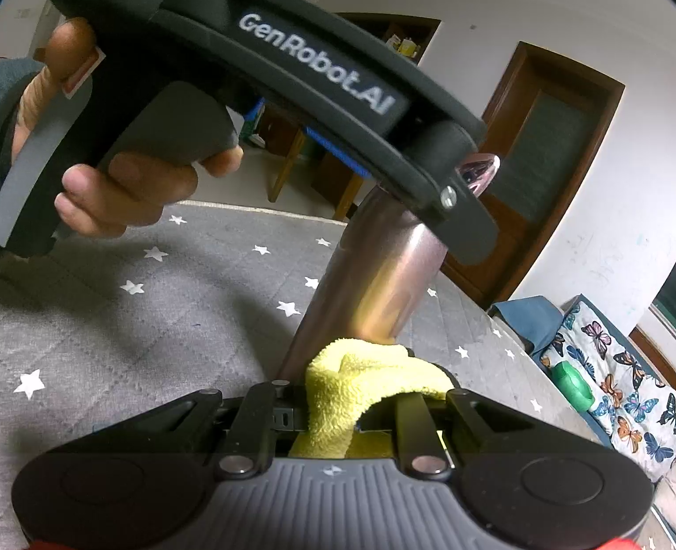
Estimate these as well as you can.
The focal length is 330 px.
Guess how far the spot at pixel [540, 115] is from the lens.
A) 2.51 m
B) 1.69 m
B) 1.69 m
The spot at pixel [238, 18] to the spot at pixel [540, 115], how far?
A) 7.34 m
B) 4.16 m
C) 12.95 m
D) 2.36 m
D) 2.36 m
Work out whether the spot at pixel [383, 274] or the spot at pixel [238, 18] is the more distant one.
A) the spot at pixel [383, 274]
B) the spot at pixel [238, 18]
A) the spot at pixel [383, 274]
Report the depth difference of the spot at pixel [526, 204] with respect to the spot at pixel [604, 298].
A) 1.71 m
B) 0.43 m
C) 0.68 m
D) 1.08 m
B) 0.43 m
The spot at pixel [374, 124] is how far from the camera?
A) 0.04 m
B) 0.06 m
B) 0.06 m
